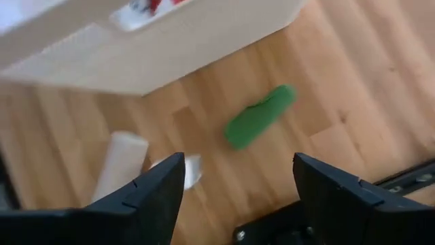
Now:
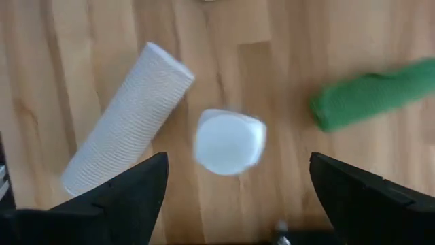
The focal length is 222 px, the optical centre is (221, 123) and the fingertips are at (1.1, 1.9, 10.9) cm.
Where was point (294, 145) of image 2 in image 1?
[229, 165]
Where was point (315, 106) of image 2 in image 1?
[227, 136]
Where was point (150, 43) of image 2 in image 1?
[115, 133]
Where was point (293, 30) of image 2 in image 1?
[200, 94]
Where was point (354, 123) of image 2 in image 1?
[257, 137]
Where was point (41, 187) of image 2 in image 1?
out of view
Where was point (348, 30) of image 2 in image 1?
[233, 83]
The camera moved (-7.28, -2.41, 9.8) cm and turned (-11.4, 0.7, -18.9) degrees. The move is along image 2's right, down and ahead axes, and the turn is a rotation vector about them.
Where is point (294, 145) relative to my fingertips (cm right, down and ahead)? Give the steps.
Same point in image 1: (229, 165)
Lens distortion: small
Without the rotation = (229, 165) rotated by (11.4, -0.7, 18.9) degrees = (220, 121)
Disparity in x = 220 − 294 = -74 px
Pixels from centre = 220 − 221 = -1 px
Depth = (focal length × move right − pixels from centre × move ahead) / disparity = (222 × (-7.28) − (-1) × 9.8) / (-74) = (-1616.16 − (-9.8)) / (-74) = -1606.36 / (-74) = 21.7 cm
Right of the camera = (x − centre x) × depth / focal length = (294 − 221) × 21.7 / 222 = 7.1 cm
Down from the camera = (y − centre y) × depth / focal length = (145 − 123) × 21.7 / 222 = 2.2 cm
Offset = (right, down, depth) − fingertips = (7.1, 2.2, 21.7) − (1.1, 1.9, 10.9) = (6.0, 0.3, 10.8) cm
Would closing now pinch that exact spot? no
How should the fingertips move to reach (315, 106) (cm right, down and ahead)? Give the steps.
Same point in image 1: (227, 136)
Lens distortion: small
Without the rotation = (227, 136) rotated by (11.4, -0.7, 18.9) degrees = (227, 93)
Disparity in x = 227 − 315 = -88 px
Pixels from centre = 227 − 221 = 6 px
Depth = (focal length × move right − pixels from centre × move ahead) / disparity = (222 × (-7.28) − 6 × 9.8) / (-88) = (-1616.16 − 58.8) / (-88) = -1674.96 / (-88) = 19.0 cm
Right of the camera = (x − centre x) × depth / focal length = (315 − 221) × 19.0 / 222 = 8.0 cm
Down from the camera = (y − centre y) × depth / focal length = (106 − 123) × 19.0 / 222 = -1.5 cm
Offset = (right, down, depth) − fingertips = (8.0, -1.5, 19.0) − (1.1, 1.9, 10.9) = (6.9, -3.4, 8.1) cm
Would closing now pinch that exact spot? no
